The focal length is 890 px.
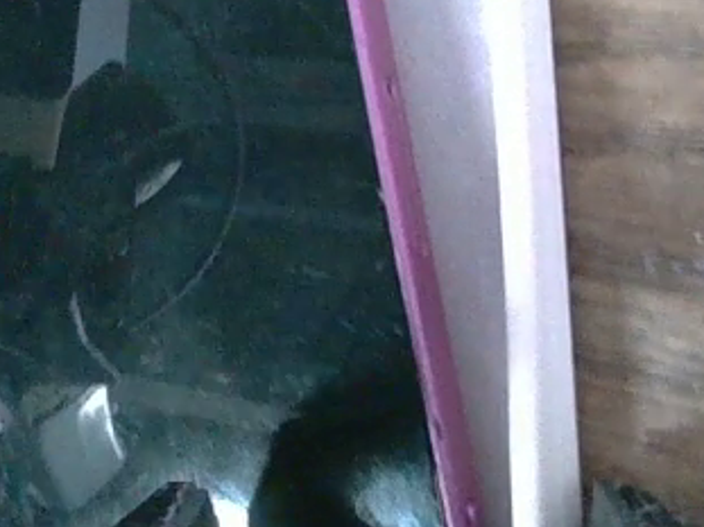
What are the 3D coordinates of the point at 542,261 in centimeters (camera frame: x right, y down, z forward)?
(1.9, 0.0, 8.9)

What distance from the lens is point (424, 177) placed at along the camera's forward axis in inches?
3.76

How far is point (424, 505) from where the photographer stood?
0.090 metres

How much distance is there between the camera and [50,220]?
114mm

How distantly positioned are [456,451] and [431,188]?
28 millimetres

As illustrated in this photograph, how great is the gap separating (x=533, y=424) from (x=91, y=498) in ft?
0.199

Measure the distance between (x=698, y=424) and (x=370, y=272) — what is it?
0.125 ft

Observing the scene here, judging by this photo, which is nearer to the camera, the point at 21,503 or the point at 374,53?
the point at 374,53

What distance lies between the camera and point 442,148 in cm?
9.4

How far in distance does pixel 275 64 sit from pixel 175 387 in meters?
0.040

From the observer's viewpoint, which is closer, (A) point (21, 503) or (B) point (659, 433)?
(B) point (659, 433)

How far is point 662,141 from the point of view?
0.299 feet

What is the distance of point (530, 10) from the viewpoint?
0.088 meters

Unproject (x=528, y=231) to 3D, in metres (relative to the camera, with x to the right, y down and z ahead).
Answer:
(0.018, -0.003, 0.088)

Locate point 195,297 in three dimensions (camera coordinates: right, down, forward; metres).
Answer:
(-0.018, 0.004, 0.102)

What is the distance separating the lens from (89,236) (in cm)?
11.1

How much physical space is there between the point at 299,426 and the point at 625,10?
57 mm

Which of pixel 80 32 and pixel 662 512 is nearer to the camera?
pixel 662 512

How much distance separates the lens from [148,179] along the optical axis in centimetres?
10.4

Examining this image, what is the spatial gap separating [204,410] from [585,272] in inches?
1.82

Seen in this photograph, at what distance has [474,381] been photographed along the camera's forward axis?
0.093 metres
